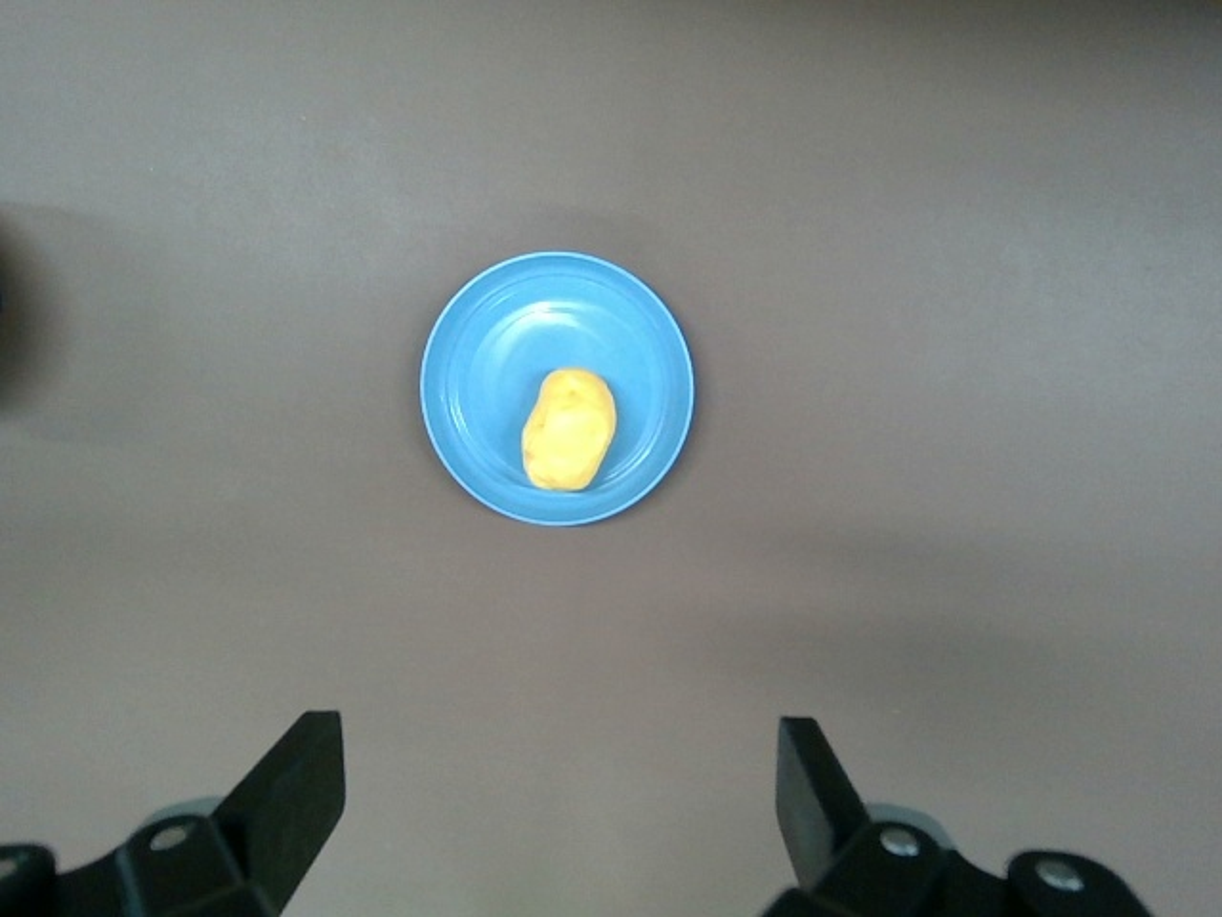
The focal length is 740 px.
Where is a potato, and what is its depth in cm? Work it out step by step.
Position in the image: (569, 430)
Opposite edges: (544, 488), (594, 372)
Size in pixels = sqrt((594 - 544)^2 + (488 - 372)^2) = 126 px
Actual size ≈ 8.9 cm
Depth = focal length * actual size / size in pixels = 740 * 8.9 / 126 = 52.3 cm
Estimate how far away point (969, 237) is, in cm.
53.0
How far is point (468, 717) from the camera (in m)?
0.600
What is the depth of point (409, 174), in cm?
53.3
